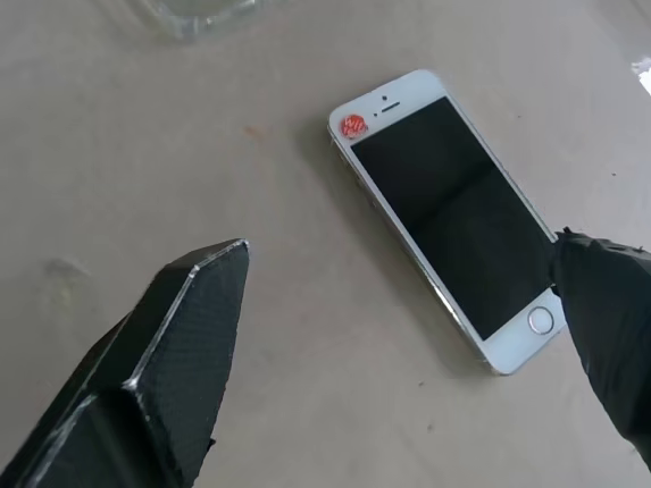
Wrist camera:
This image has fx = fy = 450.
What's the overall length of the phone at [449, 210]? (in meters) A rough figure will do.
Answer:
0.12
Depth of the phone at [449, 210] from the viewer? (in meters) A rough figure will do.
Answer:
0.18
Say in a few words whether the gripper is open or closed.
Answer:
Open
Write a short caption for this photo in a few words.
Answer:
White smartphone between black gripper fingers
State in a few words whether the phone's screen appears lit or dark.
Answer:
Dark
